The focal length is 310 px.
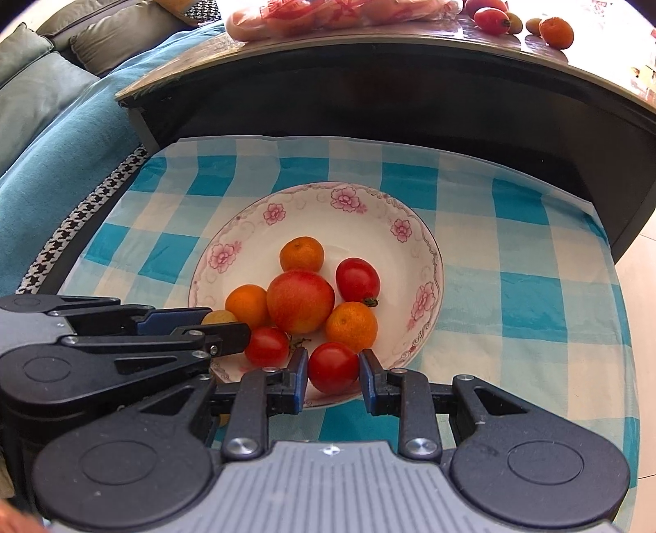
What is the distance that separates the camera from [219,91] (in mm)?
255

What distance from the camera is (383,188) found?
0.283m

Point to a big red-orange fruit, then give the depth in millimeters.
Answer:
(300, 300), 188 millimeters

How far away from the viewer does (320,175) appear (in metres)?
0.304

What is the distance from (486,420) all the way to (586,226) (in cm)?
28.0

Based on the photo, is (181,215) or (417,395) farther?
(181,215)

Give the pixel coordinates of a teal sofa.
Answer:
(49, 135)

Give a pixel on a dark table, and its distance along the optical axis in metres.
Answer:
[369,61], 0.196 metres

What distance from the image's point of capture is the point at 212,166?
1.082 feet

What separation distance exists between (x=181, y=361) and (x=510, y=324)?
207mm

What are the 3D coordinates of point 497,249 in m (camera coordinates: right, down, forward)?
(0.139, -0.030, 0.227)

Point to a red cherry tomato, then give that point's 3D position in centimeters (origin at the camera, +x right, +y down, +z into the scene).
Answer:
(333, 367), at (0.1, 3.7, 13.4)

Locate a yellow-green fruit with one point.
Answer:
[219,317]

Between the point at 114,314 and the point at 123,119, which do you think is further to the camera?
the point at 123,119

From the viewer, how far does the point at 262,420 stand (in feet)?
0.223

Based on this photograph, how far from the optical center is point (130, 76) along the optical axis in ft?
1.055

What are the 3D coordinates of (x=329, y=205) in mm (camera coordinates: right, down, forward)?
(-2, -69, 257)

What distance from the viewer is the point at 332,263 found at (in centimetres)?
24.0

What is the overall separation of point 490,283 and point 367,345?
11.2 centimetres

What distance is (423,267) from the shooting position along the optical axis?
0.669ft

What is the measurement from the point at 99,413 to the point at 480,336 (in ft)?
0.711

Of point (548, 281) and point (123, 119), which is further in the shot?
point (123, 119)
